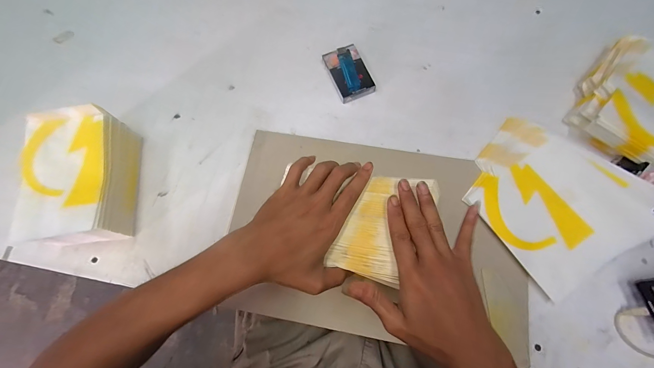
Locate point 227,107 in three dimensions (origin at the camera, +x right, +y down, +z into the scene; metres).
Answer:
(-0.183, -0.141, 0.511)

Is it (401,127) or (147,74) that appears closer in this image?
(401,127)

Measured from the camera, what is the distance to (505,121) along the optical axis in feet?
1.541

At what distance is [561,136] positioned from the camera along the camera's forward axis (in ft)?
1.506

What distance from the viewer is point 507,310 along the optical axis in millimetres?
388

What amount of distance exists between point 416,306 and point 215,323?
41.34 inches

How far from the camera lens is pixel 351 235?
0.313 m

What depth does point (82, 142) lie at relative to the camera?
41.6 centimetres

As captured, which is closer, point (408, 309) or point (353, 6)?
point (408, 309)

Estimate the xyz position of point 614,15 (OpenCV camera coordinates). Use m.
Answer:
(0.563, -0.331, 0.543)

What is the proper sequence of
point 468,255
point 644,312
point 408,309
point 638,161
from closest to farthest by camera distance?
point 408,309
point 468,255
point 644,312
point 638,161

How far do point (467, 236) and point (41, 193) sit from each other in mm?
561

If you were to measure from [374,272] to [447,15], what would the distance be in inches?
20.34

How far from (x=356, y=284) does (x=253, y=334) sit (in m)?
0.323

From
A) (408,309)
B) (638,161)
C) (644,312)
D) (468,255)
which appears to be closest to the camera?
(408,309)

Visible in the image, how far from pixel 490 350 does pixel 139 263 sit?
49.0 cm

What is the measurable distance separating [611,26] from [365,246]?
26.10 inches

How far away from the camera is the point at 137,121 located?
506mm

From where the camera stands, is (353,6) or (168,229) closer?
(168,229)

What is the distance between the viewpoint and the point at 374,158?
18.13 inches

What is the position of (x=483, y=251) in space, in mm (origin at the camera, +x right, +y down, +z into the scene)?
(229, 99, 405)

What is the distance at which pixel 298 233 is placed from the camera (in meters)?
0.281

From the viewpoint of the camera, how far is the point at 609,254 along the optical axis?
39.2 cm
